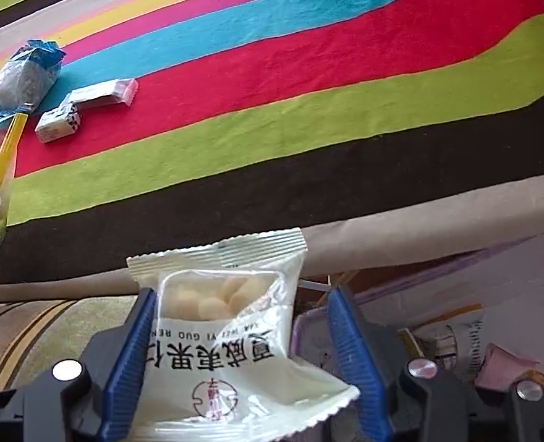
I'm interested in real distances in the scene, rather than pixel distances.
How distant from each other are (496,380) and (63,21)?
0.54 meters

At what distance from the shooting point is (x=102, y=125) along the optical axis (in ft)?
0.80

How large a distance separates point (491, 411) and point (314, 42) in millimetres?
238

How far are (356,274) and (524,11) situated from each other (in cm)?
18.6

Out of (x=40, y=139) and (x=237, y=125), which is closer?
(x=237, y=125)

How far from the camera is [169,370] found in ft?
0.31

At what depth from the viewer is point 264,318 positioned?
0.10 m

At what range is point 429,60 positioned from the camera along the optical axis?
20.9cm

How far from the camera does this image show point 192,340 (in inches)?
3.98

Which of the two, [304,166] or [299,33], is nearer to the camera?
[304,166]

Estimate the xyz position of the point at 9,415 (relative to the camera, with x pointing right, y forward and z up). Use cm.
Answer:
(-5.6, 6.1, -4.4)

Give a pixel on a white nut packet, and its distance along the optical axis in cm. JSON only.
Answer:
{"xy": [230, 352], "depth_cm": 9.9}

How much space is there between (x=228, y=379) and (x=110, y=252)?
0.409 feet

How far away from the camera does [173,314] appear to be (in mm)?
106

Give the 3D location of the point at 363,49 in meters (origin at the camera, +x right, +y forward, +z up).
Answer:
(0.061, 0.226, 0.111)

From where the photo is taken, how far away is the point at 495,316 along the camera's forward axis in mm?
258

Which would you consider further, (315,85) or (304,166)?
(315,85)

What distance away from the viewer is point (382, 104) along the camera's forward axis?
0.20 meters
